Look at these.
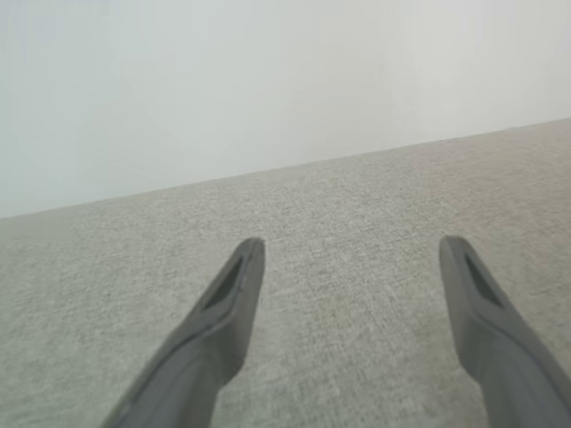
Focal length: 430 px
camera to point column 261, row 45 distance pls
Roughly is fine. ~0.42 m
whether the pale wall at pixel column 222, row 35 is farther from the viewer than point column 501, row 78 no
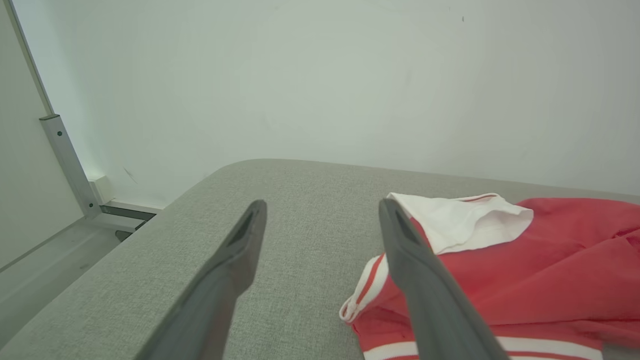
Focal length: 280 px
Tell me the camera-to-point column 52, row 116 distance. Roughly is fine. ~0.70 m
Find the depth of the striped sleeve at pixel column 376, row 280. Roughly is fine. ~0.18 m
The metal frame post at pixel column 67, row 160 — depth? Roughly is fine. ~0.73 m
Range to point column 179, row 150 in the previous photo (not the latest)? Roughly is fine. ~0.45 m
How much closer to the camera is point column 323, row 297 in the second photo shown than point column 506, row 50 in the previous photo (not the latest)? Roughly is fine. 0.25 m
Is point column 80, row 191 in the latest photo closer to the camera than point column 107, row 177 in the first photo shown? no
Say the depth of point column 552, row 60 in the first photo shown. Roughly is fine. ~0.50 m
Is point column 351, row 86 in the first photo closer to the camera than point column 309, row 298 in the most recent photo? no
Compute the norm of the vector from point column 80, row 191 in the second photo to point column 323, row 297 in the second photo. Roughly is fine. ~0.88 m
